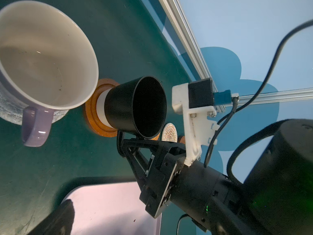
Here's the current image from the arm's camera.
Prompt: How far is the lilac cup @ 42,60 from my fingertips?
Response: approximately 21.0 centimetres

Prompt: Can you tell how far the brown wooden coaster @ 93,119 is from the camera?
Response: approximately 24.2 centimetres

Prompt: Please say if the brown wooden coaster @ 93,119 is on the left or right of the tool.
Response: left

